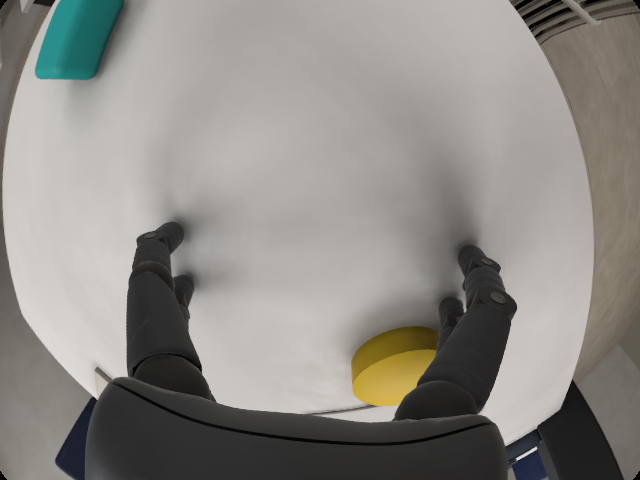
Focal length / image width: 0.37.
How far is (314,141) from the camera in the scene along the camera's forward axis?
10.4cm

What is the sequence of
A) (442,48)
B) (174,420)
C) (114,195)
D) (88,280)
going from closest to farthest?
(174,420) < (442,48) < (114,195) < (88,280)

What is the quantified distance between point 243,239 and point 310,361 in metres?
0.106

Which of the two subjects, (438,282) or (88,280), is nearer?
(438,282)

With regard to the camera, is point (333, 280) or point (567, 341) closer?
point (333, 280)

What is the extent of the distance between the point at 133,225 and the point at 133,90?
0.088 m

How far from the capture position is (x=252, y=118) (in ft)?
0.330

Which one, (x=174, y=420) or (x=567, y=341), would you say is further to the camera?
(x=567, y=341)

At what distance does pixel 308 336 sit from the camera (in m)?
0.153

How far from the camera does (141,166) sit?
0.110 m

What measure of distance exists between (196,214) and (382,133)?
10.7 cm

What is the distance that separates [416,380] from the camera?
0.133 metres

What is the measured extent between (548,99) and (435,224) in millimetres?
119

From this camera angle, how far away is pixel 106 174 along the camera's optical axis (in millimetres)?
112

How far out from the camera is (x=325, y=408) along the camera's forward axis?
0.198 metres

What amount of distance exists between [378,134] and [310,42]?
0.184ft

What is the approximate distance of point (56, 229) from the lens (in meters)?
0.133

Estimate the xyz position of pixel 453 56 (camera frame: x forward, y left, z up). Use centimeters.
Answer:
(8.1, -6.7, 9.2)

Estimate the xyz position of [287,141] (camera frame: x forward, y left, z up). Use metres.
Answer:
(0.105, 0.015, 0.046)

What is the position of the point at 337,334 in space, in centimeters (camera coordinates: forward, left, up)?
(15.1, -1.2, -6.4)

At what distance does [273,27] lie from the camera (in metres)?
0.081

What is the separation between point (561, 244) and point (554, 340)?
15.0 centimetres

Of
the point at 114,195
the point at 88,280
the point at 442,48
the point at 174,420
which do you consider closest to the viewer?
the point at 174,420
